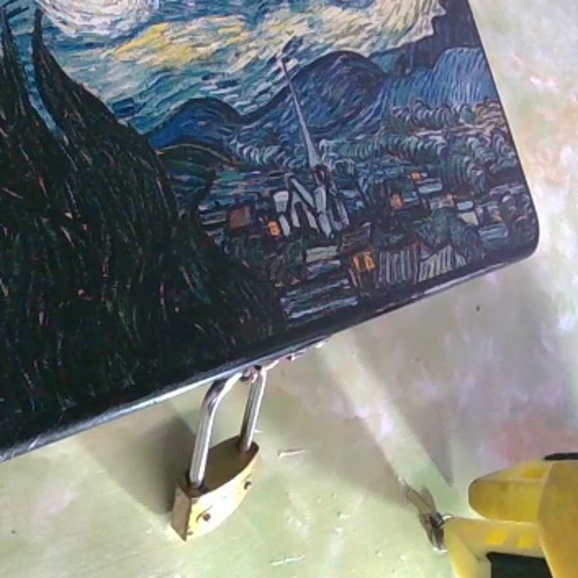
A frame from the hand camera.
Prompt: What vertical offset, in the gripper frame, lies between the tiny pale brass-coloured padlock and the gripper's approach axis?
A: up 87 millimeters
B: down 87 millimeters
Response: B

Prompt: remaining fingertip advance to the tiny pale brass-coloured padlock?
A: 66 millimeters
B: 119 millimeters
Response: A

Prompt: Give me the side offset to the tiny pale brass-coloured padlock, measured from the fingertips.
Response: left 3 millimeters

